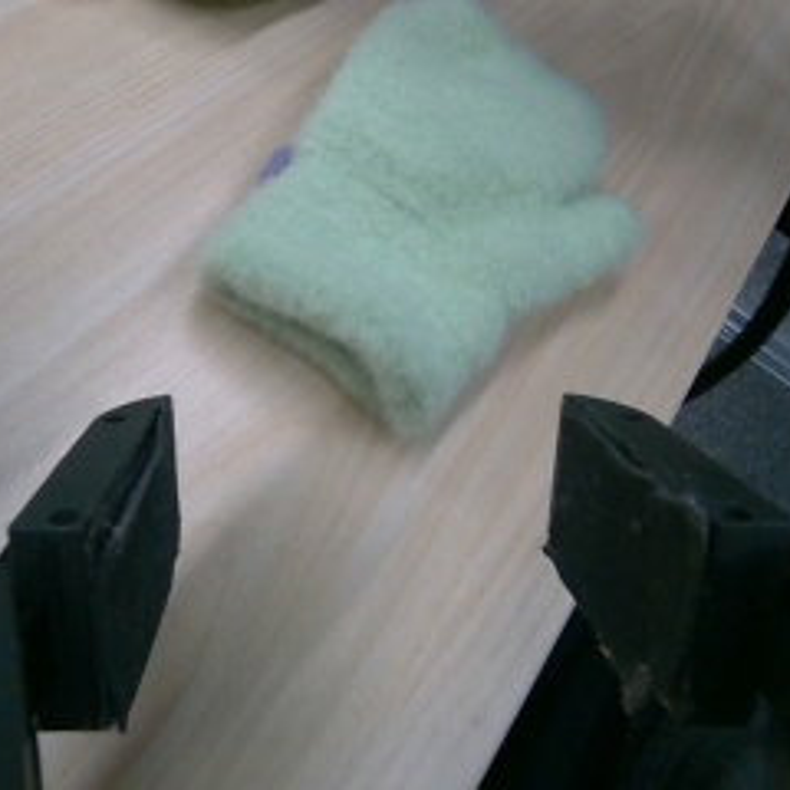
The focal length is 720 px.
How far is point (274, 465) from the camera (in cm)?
14.1
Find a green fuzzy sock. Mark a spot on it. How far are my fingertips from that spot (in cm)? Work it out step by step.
Where the fingertips would meet: at (373, 442), depth ≈ 11.4 cm
Green fuzzy sock: at (432, 222), depth ≈ 15.9 cm
Forward = object depth - fingertip depth = 15.9 - 11.4 = 4.5 cm
Right of the fingertips ≈ 1.7 cm
Down from the fingertips ≈ -4.6 cm
Distance = √(forward² + right² + down²) = √(4.5² + 1.7² + (-4.6)²) = 6.7 cm
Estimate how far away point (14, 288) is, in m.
0.144
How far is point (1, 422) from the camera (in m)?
0.132
